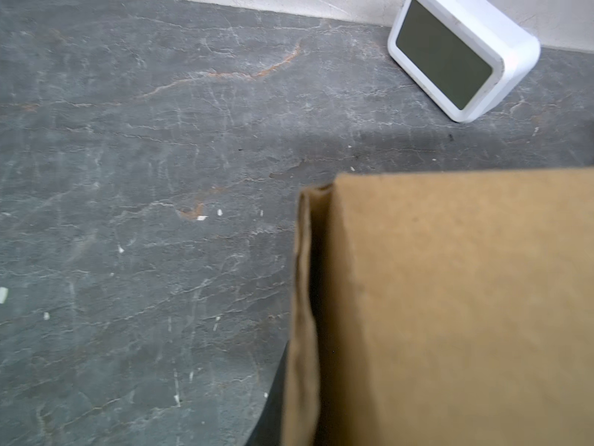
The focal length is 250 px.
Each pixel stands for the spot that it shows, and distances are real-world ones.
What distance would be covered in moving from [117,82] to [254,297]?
0.792 feet

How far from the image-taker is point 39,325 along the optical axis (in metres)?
0.172

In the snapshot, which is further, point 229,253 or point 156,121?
point 156,121

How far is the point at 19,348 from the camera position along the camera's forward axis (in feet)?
0.550

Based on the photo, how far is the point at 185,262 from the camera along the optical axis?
0.192 meters

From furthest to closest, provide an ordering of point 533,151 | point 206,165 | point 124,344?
point 533,151, point 206,165, point 124,344

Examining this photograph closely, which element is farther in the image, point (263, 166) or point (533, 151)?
point (533, 151)

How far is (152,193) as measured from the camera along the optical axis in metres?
0.210

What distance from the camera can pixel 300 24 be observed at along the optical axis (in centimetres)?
30.5

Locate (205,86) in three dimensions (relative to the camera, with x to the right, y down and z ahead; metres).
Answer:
(-0.093, -0.132, 0.256)

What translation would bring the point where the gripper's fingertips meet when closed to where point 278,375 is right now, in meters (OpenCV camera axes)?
(-0.014, 0.032, 0.046)

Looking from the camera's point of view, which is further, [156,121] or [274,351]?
[156,121]

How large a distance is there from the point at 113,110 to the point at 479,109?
1.158 feet

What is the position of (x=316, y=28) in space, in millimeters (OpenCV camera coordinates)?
(26, -230, 304)

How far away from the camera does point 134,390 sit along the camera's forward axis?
0.163 m

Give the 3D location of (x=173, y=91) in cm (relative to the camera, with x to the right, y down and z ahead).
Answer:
(-12.2, -12.4, 25.1)

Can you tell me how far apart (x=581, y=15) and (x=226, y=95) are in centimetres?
51.9

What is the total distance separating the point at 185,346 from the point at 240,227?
85 mm

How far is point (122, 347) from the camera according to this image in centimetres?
17.0

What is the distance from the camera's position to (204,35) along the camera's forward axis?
0.934 feet

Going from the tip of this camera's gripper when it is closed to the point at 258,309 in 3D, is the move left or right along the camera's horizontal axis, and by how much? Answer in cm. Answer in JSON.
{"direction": "left", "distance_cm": 3.1}

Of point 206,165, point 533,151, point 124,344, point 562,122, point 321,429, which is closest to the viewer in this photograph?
point 321,429

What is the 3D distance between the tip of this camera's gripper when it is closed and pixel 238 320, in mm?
95

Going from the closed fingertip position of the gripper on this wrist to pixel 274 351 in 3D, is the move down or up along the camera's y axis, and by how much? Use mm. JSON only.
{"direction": "down", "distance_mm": 34}

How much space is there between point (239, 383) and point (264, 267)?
0.071m

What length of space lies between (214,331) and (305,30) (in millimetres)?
325

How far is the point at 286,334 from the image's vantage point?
0.580 feet
